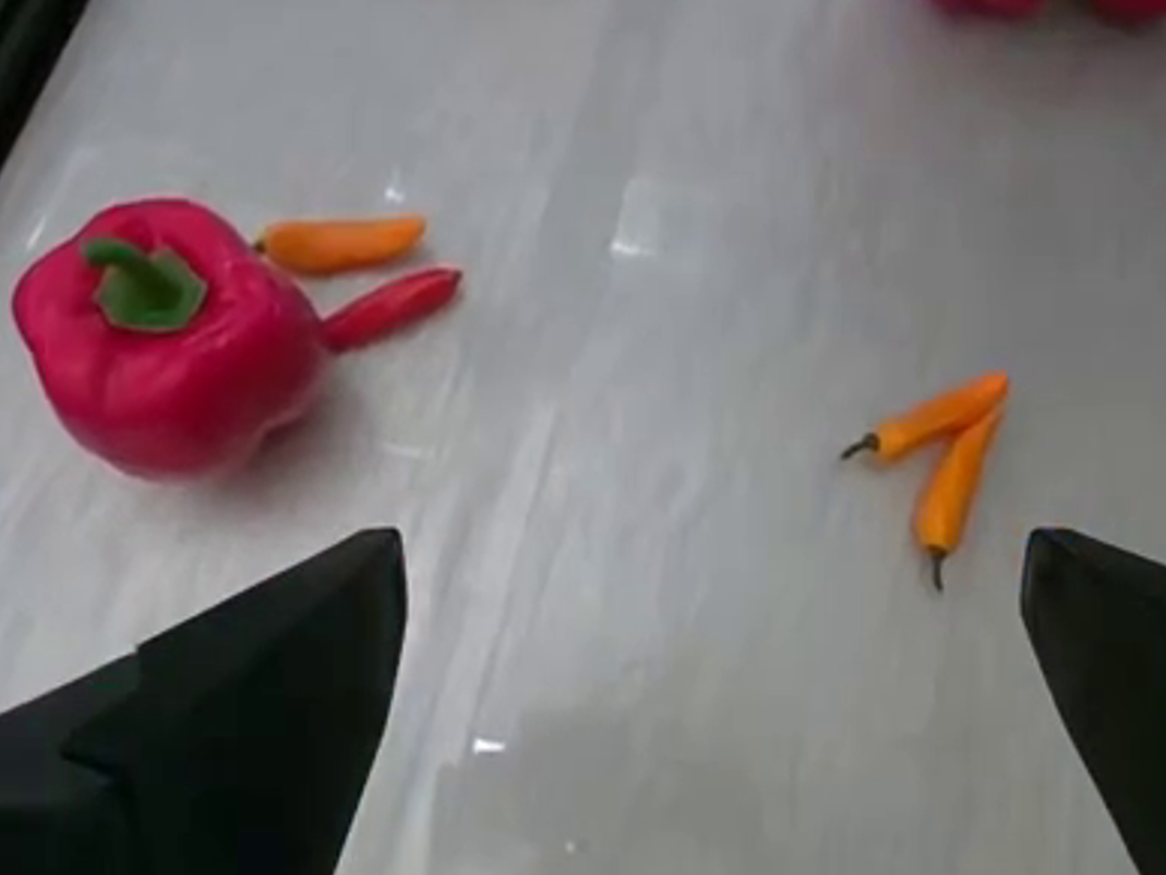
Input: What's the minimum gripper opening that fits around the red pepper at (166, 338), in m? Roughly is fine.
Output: about 0.06 m
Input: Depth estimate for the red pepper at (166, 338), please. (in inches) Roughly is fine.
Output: about 10 in
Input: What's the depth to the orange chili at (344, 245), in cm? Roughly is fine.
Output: about 34 cm
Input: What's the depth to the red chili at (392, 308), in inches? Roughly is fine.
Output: about 13 in
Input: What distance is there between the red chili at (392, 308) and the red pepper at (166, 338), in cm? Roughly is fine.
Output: about 9 cm
